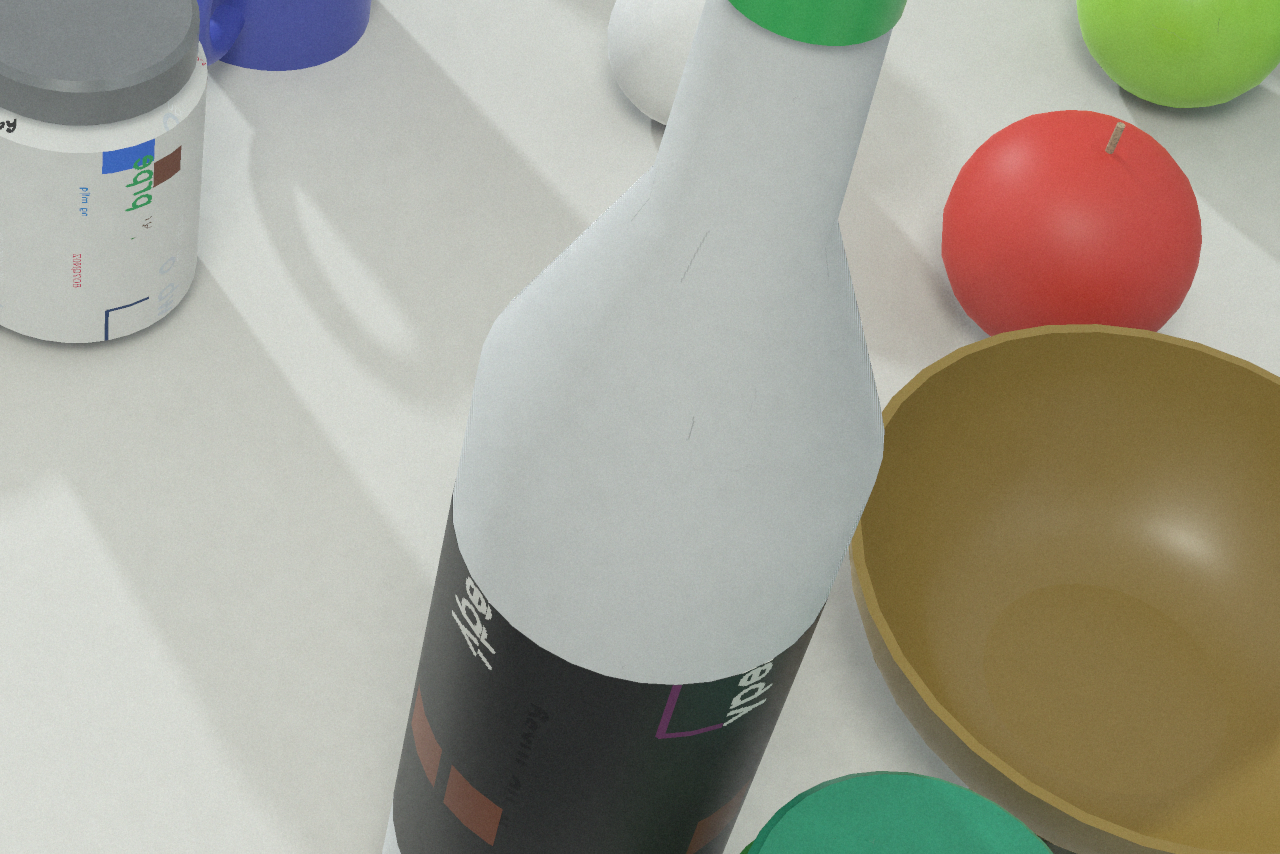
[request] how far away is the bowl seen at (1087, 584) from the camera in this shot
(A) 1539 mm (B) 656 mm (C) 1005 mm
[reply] B
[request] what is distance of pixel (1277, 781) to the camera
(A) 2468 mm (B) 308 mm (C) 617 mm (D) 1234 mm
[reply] C
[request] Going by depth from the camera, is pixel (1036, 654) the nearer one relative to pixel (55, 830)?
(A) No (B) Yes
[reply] A
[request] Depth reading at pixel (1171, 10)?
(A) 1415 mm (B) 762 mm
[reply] B
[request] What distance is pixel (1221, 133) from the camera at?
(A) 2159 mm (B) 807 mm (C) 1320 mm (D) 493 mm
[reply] B
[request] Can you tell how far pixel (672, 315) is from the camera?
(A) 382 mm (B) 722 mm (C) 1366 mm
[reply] A
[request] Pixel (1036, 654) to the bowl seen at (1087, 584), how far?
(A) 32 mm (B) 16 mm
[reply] A
